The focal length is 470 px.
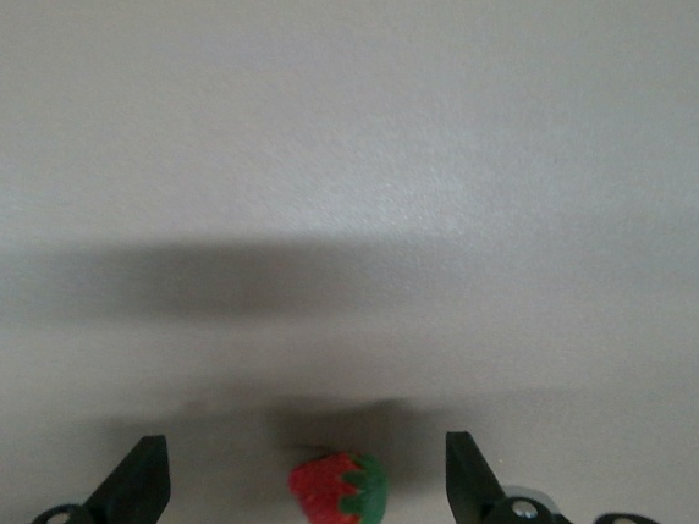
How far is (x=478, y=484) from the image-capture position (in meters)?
0.117

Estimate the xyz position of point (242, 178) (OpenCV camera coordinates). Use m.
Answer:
(-0.040, -0.031, 0.176)

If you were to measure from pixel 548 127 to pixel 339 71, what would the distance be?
0.082 m

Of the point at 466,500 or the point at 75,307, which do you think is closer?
the point at 466,500

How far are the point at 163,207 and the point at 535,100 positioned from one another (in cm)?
14.6

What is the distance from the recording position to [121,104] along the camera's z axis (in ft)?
0.563

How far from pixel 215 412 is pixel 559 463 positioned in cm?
13.8

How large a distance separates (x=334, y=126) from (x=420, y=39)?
0.046 metres

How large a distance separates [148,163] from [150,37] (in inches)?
1.79

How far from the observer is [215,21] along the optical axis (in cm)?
17.2

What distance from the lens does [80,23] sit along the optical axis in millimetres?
169

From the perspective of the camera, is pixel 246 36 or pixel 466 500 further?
pixel 246 36

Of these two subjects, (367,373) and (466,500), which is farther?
(367,373)

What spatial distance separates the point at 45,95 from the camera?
17.0 cm

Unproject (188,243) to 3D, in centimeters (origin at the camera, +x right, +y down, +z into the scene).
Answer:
(-6.0, -0.7, 17.5)

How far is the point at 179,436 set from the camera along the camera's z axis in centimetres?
17.9

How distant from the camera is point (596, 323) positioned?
0.611 ft

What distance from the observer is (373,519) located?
0.540 ft

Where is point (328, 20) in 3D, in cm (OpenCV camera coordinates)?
(-0.8, -8.9, 17.5)

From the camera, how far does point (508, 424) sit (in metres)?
0.186

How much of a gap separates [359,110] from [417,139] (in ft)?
0.079
